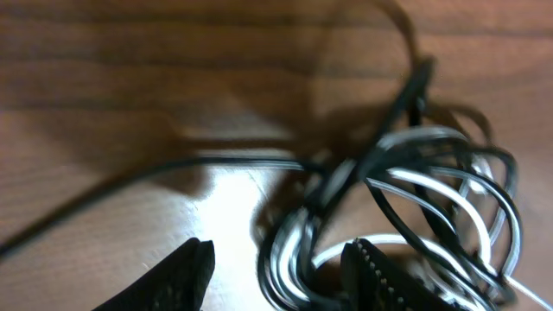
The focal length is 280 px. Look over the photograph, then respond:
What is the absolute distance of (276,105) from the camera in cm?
10.6

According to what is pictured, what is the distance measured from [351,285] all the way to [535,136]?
127 mm

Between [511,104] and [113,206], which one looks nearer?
[113,206]

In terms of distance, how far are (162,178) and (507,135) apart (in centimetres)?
16.1

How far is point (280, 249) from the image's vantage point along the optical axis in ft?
0.38

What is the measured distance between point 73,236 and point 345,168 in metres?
0.11

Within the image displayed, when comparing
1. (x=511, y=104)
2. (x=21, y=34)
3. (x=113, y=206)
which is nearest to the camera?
(x=21, y=34)

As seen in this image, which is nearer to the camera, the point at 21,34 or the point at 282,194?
the point at 21,34

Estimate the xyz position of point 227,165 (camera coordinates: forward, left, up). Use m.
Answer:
(0.111, 0.020, -0.004)

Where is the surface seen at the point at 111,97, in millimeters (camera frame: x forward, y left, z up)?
(93, 56, 20)

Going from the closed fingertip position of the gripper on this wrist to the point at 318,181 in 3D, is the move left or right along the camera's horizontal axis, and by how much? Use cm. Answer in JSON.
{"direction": "right", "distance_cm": 1.8}

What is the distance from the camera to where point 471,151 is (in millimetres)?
115

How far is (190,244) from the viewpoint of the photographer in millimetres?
87

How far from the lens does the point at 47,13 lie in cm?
8.1

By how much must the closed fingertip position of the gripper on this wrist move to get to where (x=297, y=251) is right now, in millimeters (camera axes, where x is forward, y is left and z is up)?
(18, -9, -5)

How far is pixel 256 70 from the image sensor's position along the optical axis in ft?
0.33

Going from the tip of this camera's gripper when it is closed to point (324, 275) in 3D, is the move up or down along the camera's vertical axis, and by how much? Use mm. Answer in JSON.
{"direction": "down", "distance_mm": 23}

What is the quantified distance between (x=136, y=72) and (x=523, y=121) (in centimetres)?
17.2

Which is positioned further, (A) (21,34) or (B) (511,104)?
(B) (511,104)

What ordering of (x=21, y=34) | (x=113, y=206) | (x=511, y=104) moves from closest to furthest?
(x=21, y=34) < (x=113, y=206) < (x=511, y=104)

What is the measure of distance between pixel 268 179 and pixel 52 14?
88 millimetres

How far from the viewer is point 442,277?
0.419 feet

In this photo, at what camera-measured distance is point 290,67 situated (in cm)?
10.2

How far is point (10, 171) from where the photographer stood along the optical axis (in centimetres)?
9.5

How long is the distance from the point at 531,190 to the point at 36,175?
234mm

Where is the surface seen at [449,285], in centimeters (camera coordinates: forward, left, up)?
(12.8, -7.9, -5.9)

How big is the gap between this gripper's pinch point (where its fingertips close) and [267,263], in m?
0.04
